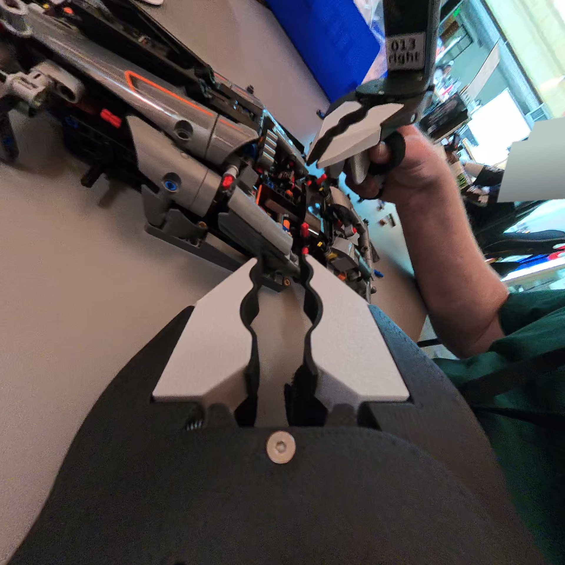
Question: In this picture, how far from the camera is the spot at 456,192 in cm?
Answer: 30.1 centimetres

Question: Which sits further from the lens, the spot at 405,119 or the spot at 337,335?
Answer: The spot at 405,119

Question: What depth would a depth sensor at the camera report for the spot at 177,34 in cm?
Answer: 22.7 centimetres

